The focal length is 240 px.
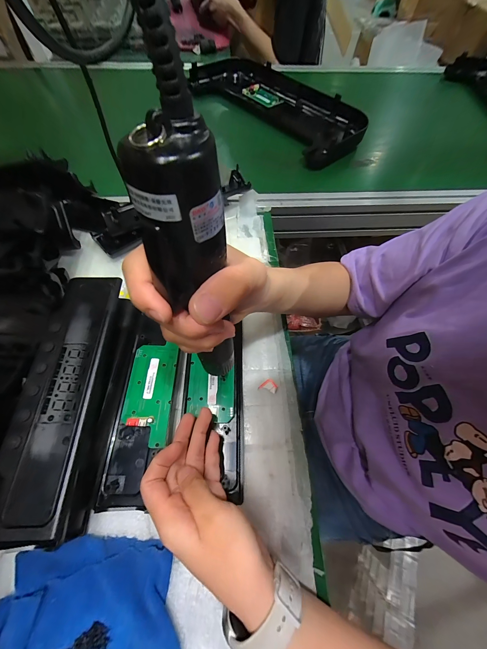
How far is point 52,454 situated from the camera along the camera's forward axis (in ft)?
0.681

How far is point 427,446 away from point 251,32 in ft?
4.066

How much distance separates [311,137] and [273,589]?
770 mm

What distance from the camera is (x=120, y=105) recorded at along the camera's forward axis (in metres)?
0.938

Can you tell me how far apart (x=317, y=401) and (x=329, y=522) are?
19.8 cm

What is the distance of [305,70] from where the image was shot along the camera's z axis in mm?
745

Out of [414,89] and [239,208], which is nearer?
[239,208]

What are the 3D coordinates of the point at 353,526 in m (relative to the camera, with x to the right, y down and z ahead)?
(0.184, 0.337, 0.403)

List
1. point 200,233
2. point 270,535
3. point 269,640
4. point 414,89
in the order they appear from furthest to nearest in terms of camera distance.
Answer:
point 414,89
point 270,535
point 269,640
point 200,233

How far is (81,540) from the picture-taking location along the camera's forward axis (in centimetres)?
22.8

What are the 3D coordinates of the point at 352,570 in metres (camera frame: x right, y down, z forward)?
(0.368, 0.829, 0.814)

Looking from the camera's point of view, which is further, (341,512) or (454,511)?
(341,512)

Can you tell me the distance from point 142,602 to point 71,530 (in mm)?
87

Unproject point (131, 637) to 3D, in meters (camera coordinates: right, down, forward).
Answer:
(-0.092, 0.257, 0.199)

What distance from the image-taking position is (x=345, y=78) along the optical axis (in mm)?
739

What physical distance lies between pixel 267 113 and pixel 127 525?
0.872m

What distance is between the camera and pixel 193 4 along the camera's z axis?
1.049 meters

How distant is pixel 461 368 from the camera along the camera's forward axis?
19.5 centimetres

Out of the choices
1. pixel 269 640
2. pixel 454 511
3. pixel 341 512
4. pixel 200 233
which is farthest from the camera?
pixel 341 512

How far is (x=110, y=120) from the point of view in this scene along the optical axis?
0.994 m

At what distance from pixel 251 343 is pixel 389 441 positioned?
191mm

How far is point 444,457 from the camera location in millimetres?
205

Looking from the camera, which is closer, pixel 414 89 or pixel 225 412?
pixel 225 412
